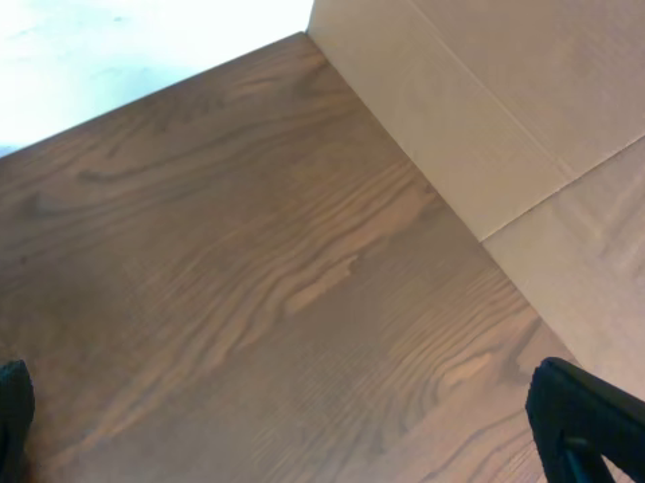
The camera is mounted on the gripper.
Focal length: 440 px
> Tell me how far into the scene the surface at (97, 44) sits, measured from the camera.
45.8 cm
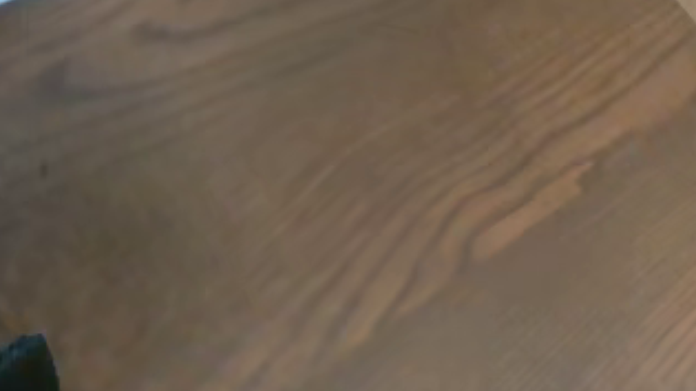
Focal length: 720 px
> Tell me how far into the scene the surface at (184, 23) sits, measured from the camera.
56.9 cm
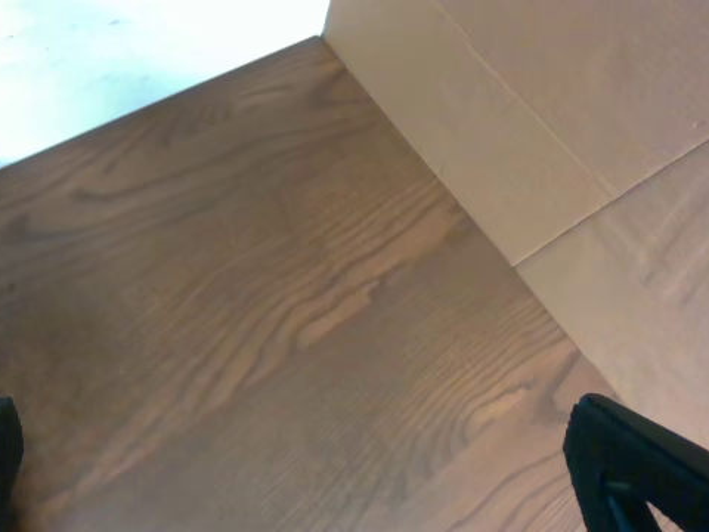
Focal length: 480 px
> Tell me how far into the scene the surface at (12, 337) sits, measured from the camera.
44.1 cm
